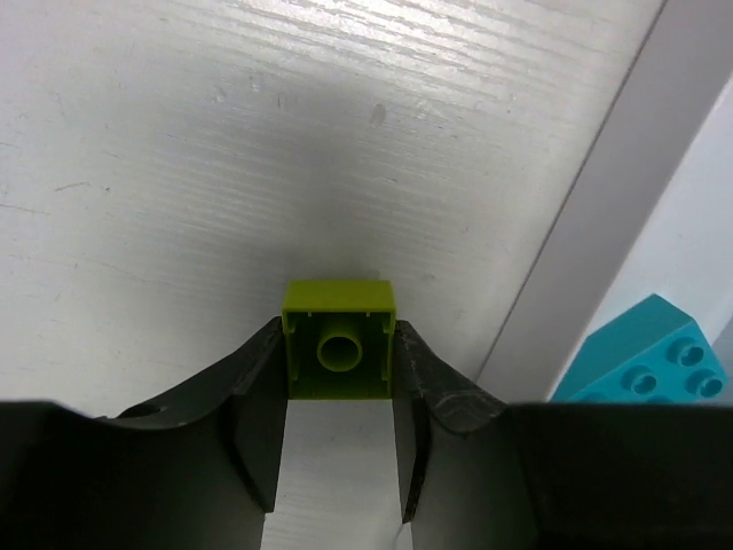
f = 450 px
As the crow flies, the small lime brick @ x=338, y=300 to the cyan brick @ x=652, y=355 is 10 cm.
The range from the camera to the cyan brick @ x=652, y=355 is 14 cm.
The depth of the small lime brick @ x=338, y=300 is 13 cm.
